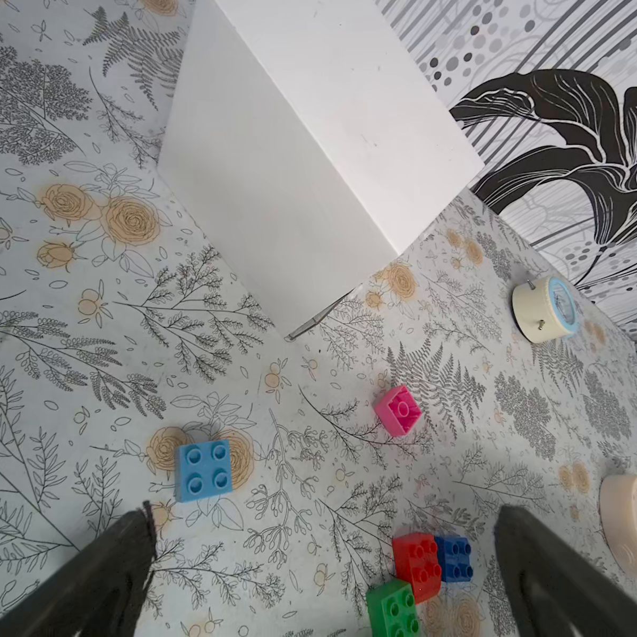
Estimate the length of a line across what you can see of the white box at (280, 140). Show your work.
True size ≈ 20.3 cm
Edge pixels: (187, 209), (404, 49)
Size in the image = √((404 - 187)² + (209 - 49)²) = 270 px
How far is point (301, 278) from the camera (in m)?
0.255
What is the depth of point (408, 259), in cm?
43.7
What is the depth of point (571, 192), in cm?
58.0
